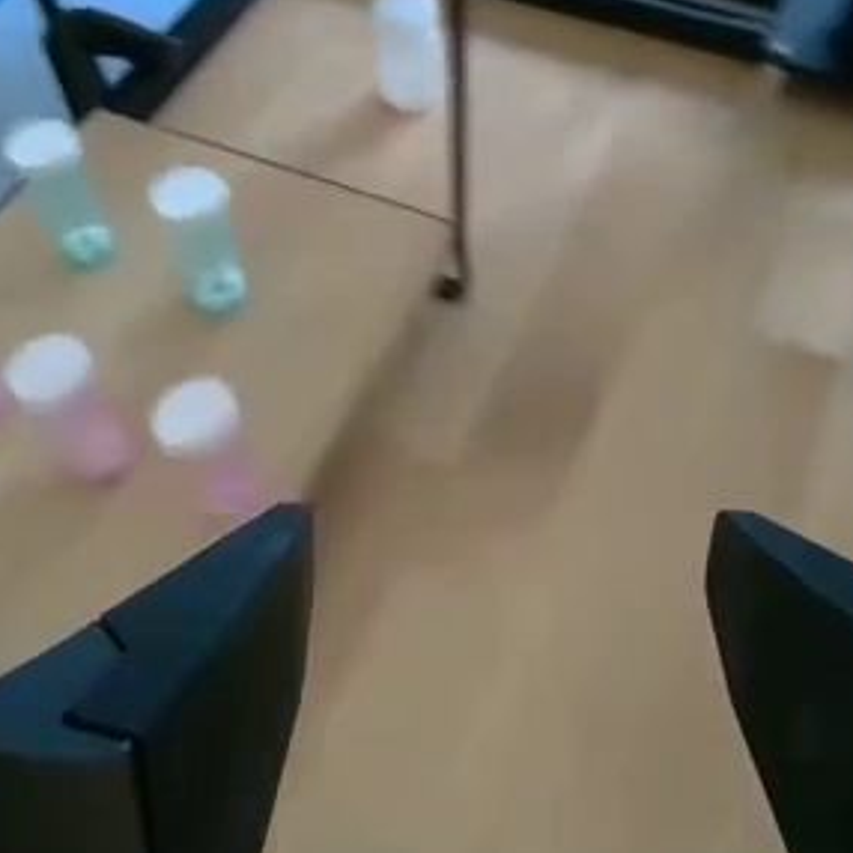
Operator: Looking from the bottom of the picture upward, is the white bottle at (410, 43) seen earlier than the small pink white-capped medicine bottle at (52, 365)?
Robot: No
Operator: Suppose someone mistakenly exchanged the positions of the white bottle at (410, 43) and the white cap at (198, 413). Would the white cap at (198, 413) end up on the right or left of the white bottle at (410, 43) from this camera's view?
Robot: Right
Operator: Turn the image upside down: which of the white bottle at (410, 43) or the small pink white-capped medicine bottle at (52, 365) would now appear higher?
Robot: The small pink white-capped medicine bottle
Operator: If the image were rotated 90 degrees counterclockwise, would the small pink white-capped medicine bottle at (52, 365) be above or below the white bottle at (410, 43)?
Robot: Below
Operator: Reading this photo left to right like a line of text, which comes first, the small pink white-capped medicine bottle at (52, 365) or the white cap at (198, 413)?
Robot: The small pink white-capped medicine bottle
